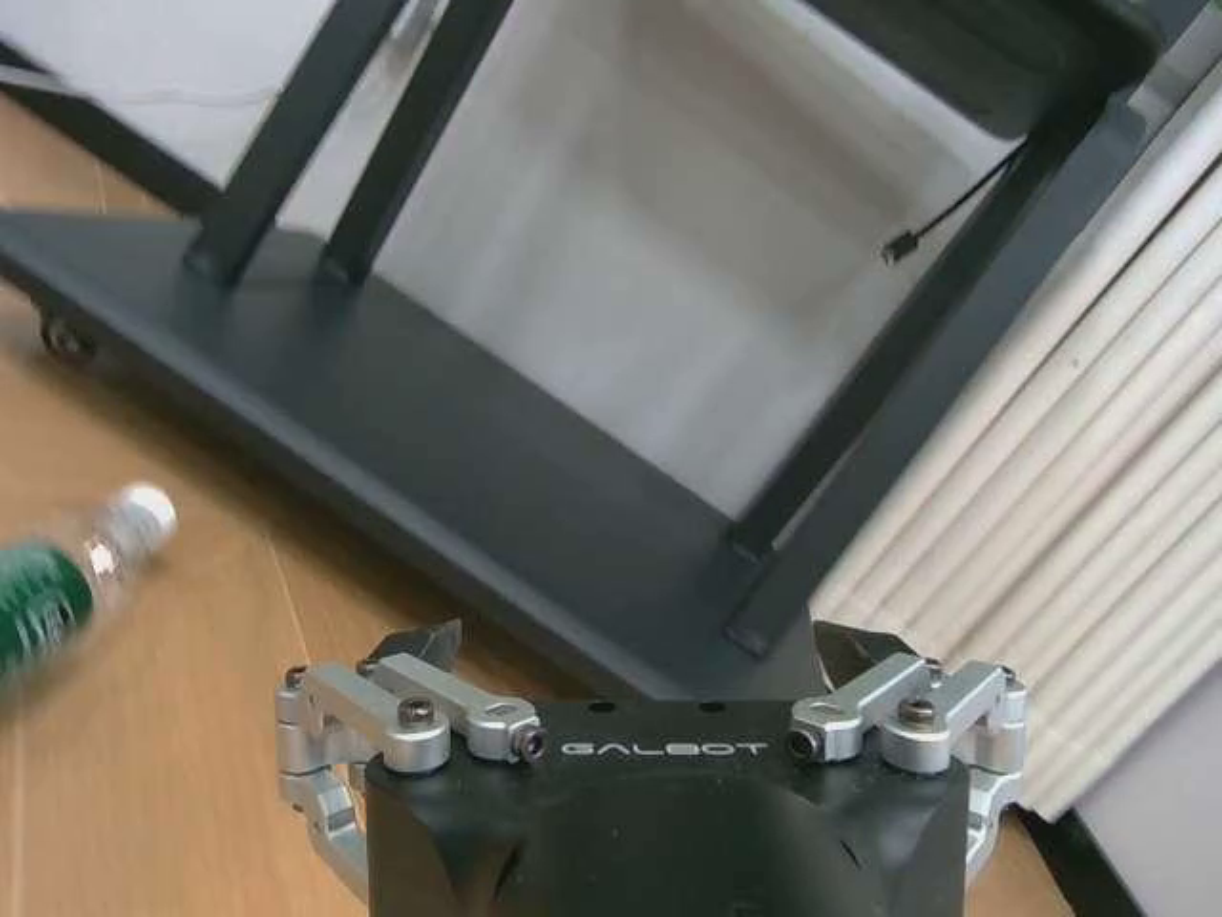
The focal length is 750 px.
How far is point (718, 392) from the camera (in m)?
0.885
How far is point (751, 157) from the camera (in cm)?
81.2
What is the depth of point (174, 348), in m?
0.483
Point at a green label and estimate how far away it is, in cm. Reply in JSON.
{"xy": [44, 587], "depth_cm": 31.7}
